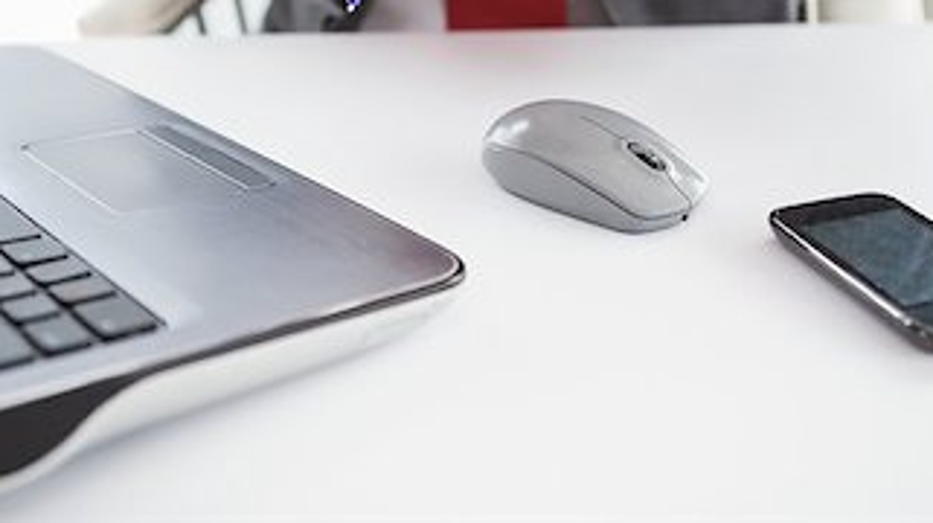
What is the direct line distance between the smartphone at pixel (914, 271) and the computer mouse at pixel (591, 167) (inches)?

Approximately 5.1 inches.

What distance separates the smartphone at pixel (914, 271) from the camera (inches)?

Approximately 27.7 inches.

